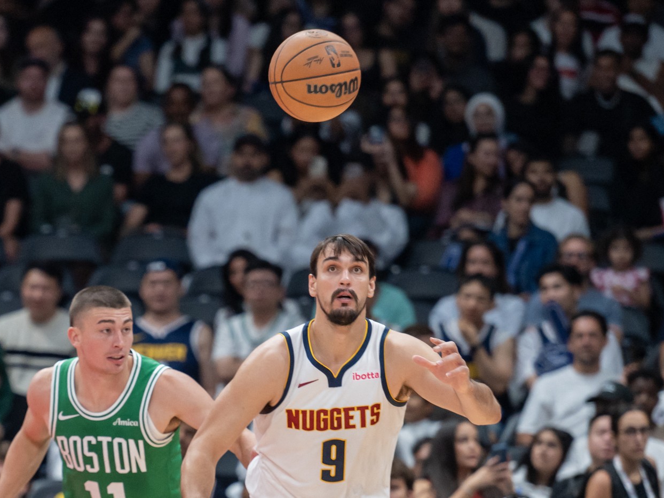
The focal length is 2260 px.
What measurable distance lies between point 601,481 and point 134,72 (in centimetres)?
1022

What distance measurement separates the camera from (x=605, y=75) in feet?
74.1

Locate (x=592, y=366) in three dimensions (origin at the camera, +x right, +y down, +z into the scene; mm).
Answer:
(1932, 876, 16782)

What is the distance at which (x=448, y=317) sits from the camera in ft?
59.9

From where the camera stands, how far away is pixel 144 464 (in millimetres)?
10890

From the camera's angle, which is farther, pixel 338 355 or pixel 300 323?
pixel 300 323

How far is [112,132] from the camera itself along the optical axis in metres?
22.9

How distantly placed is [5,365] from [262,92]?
788 centimetres

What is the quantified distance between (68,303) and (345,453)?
9299 millimetres

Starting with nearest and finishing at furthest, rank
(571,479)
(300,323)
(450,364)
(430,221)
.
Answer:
(450,364)
(571,479)
(300,323)
(430,221)

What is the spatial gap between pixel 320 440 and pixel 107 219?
11.3 meters

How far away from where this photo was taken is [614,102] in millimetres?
22688

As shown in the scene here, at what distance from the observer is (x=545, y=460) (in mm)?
15274

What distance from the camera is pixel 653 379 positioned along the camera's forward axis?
1684cm

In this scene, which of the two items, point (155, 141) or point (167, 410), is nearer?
point (167, 410)

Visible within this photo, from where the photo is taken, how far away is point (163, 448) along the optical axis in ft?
36.0

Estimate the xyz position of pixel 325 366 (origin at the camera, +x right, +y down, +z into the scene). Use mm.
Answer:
(-28, 534, 10234)

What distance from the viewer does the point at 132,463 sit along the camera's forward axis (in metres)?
10.9

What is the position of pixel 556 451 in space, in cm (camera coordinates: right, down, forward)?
(152, 137, 1532)

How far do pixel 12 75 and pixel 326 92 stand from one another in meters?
12.1

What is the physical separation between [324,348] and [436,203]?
1175 cm

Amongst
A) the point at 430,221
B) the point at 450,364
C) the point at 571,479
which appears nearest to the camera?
the point at 450,364

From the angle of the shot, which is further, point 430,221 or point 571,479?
point 430,221
